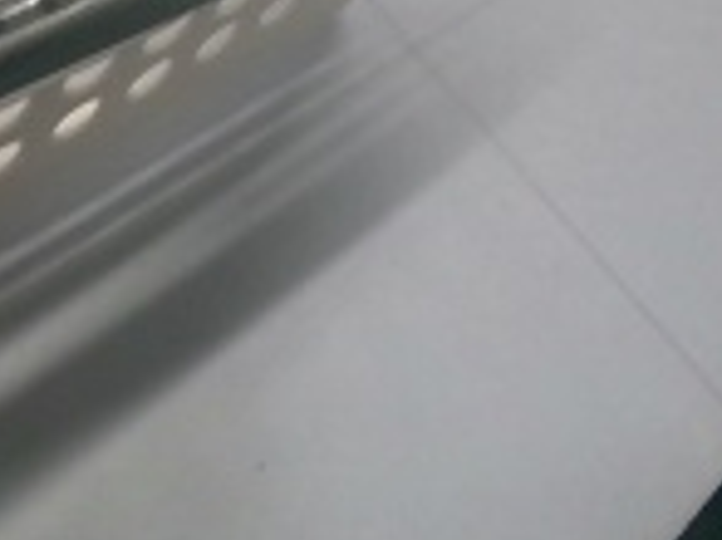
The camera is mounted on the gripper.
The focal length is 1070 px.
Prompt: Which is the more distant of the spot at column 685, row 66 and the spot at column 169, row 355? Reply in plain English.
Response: The spot at column 685, row 66, it's more distant.

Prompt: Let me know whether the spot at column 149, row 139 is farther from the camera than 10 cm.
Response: Yes.

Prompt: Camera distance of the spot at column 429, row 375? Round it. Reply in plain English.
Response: I'd estimate 20 cm.

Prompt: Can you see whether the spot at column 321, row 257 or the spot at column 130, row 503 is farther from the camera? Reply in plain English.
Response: Probably the spot at column 321, row 257.

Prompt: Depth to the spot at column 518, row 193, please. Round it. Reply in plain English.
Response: 22 cm.

